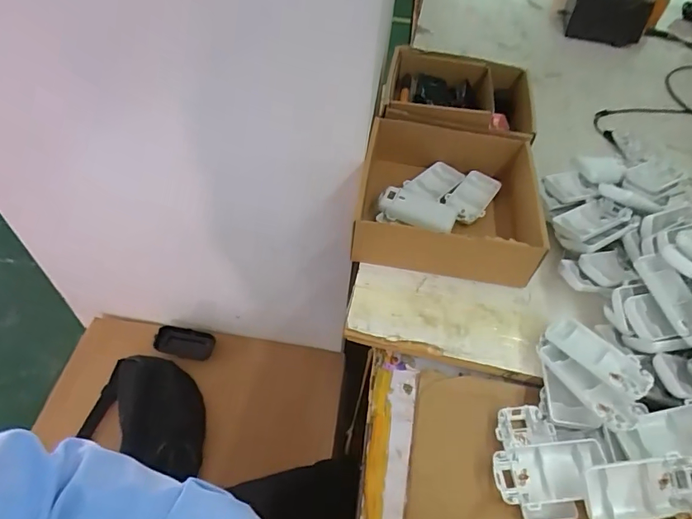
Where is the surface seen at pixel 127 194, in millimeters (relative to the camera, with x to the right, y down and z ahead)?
(-288, -86, 608)

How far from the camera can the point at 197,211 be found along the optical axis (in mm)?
611

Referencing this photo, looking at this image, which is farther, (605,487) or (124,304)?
(124,304)

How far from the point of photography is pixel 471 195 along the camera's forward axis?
0.59 meters

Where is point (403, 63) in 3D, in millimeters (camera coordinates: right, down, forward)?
(84, -288, 670)

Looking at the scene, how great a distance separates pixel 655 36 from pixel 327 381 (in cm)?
94.8

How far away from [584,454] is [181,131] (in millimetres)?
513

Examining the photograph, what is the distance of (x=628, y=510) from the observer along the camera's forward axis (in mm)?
369

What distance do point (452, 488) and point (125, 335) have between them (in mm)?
730

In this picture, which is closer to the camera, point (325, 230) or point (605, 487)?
point (605, 487)

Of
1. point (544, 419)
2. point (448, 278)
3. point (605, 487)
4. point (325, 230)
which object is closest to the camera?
point (605, 487)

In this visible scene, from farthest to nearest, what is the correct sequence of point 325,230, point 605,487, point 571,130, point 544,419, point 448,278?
point 571,130
point 325,230
point 448,278
point 544,419
point 605,487

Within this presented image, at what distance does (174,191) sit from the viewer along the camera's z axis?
1.946 feet

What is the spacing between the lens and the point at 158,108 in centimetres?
49.3

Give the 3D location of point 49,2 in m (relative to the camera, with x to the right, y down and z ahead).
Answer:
(-0.286, -0.248, 0.443)

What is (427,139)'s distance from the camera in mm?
587

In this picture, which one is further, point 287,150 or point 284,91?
point 287,150

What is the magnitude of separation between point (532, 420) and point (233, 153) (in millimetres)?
409

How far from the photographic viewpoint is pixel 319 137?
443 mm

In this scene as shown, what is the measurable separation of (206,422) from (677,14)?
1.29m

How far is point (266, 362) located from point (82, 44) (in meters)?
0.60

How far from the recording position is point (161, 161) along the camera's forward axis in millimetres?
561

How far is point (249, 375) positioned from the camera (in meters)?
0.87
